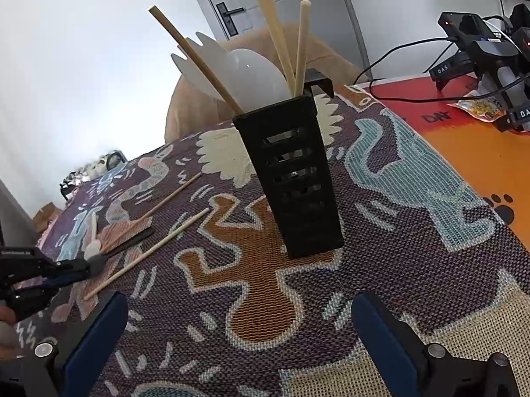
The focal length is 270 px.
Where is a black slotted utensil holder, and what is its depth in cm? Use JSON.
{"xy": [281, 135], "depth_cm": 14.8}
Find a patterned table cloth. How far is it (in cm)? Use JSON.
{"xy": [240, 372], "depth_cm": 15.5}
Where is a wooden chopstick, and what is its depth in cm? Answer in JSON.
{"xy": [174, 233], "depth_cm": 29.9}
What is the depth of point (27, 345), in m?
0.25
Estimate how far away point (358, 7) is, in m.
1.11
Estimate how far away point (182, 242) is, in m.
0.28
